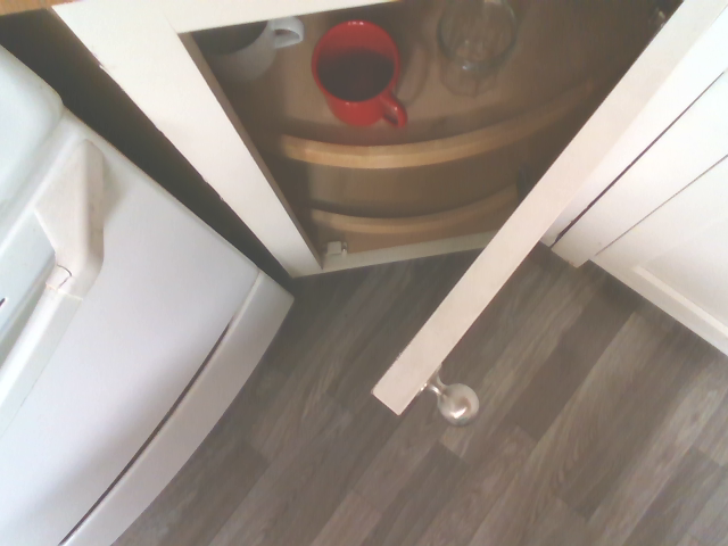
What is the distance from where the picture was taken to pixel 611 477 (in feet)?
3.605

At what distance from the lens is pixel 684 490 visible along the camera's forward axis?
3.578 feet

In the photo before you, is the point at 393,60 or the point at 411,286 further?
the point at 411,286

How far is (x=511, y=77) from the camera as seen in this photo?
0.738 meters

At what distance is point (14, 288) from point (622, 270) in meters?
0.847

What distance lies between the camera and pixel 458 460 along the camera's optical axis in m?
1.113

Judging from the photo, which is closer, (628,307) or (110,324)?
(110,324)

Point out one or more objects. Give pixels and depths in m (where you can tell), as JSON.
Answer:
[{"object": "white mug", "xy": [256, 41], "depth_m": 0.705}, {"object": "red mug", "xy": [357, 72], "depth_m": 0.764}, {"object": "glass", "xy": [478, 34]}, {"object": "knob", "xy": [457, 400]}]

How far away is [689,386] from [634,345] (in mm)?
106

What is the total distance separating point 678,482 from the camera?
1093mm

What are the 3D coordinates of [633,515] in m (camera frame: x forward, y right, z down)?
(1.088, 0.418, 0.389)

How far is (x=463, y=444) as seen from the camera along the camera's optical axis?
3.665 feet

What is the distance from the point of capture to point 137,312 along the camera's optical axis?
61.4cm

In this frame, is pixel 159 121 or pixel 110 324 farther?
pixel 110 324

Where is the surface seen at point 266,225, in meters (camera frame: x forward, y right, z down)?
(0.774, -0.111, -0.046)

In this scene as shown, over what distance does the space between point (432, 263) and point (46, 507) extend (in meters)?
0.696

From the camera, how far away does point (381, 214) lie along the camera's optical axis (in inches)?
41.25

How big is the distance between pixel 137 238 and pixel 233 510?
0.703 metres
